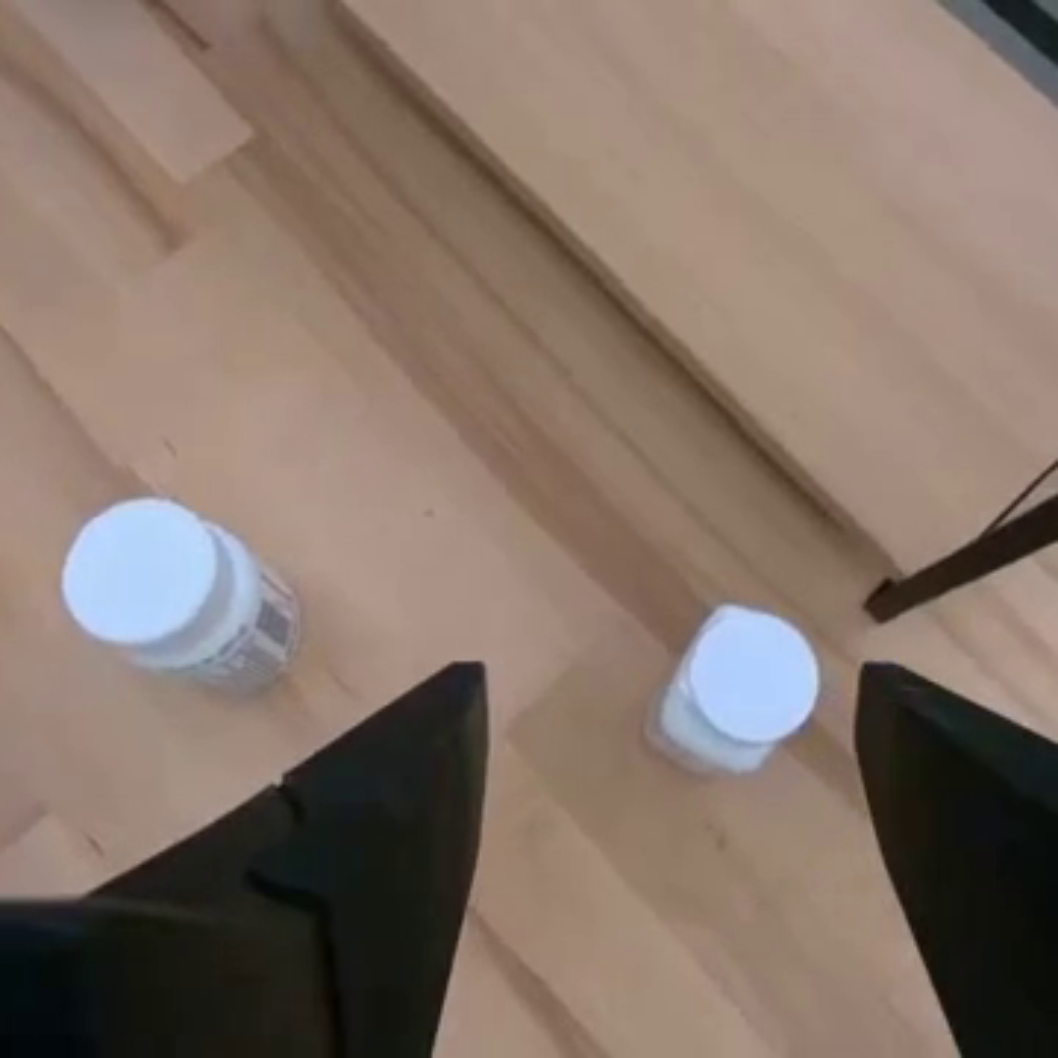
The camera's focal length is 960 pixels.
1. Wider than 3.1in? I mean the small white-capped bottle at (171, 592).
No.
